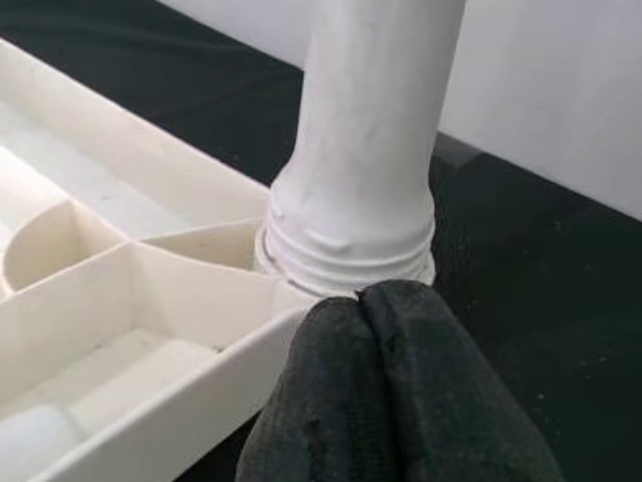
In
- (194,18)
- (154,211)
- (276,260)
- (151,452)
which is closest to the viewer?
(151,452)

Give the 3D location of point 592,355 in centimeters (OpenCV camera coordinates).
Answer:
(10.3, 4.3, 24.2)

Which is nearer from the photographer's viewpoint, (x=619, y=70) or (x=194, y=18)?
(x=619, y=70)

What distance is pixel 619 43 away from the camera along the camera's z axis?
319 mm

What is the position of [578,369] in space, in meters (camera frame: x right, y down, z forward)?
(0.094, 0.047, 0.234)

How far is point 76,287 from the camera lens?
0.665 ft

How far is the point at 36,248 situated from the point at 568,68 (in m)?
0.27

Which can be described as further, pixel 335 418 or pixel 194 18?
pixel 194 18

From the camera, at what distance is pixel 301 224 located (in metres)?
0.20

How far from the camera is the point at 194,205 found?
27.7 cm

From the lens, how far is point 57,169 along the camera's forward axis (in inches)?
11.97

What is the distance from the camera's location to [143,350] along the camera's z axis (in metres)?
0.22

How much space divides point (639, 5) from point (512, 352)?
0.612 feet

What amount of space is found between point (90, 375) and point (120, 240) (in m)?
0.04

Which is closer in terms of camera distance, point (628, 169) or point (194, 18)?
point (628, 169)

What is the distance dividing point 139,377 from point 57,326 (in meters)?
0.03

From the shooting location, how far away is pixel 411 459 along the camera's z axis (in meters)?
0.06

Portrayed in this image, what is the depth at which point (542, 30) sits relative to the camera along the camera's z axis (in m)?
0.34

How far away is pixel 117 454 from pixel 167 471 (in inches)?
1.12

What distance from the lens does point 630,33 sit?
1.028 ft

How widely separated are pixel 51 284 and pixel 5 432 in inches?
1.74

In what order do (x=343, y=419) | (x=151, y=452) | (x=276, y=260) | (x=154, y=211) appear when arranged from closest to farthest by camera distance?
(x=343, y=419)
(x=151, y=452)
(x=276, y=260)
(x=154, y=211)

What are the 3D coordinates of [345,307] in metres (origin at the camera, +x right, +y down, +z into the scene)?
(0.003, 0.009, 0.086)
